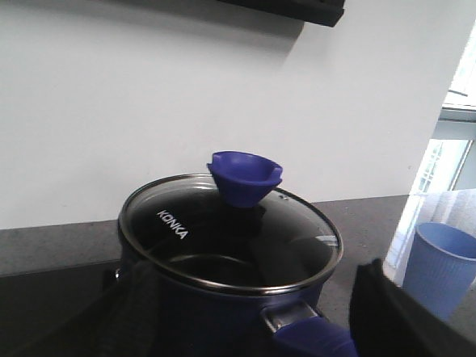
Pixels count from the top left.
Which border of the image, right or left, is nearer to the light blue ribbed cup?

right

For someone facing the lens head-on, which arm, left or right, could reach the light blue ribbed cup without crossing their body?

left

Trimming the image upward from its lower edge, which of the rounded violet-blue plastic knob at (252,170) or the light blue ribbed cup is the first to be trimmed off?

the light blue ribbed cup

